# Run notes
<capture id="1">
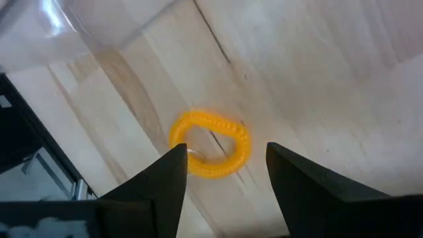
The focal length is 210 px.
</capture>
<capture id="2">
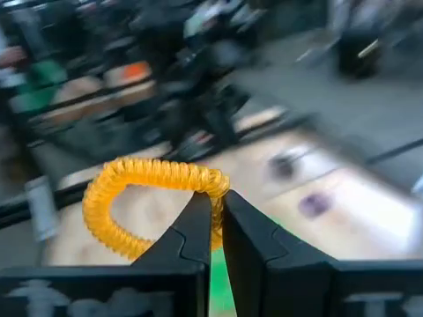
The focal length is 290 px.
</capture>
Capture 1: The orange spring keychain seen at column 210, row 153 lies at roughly 153 mm from the camera.
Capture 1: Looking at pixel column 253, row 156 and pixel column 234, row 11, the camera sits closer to pixel column 234, row 11.
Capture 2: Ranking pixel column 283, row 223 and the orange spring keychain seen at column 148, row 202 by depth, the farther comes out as the orange spring keychain seen at column 148, row 202.
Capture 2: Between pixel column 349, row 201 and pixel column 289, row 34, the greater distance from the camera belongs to pixel column 289, row 34.
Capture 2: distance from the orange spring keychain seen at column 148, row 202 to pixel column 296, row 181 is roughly 363 mm
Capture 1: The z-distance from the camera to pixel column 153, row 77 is 145 mm.
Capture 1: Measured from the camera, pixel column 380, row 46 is 100 mm away.
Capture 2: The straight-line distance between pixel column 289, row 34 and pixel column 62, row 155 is 4895 mm.
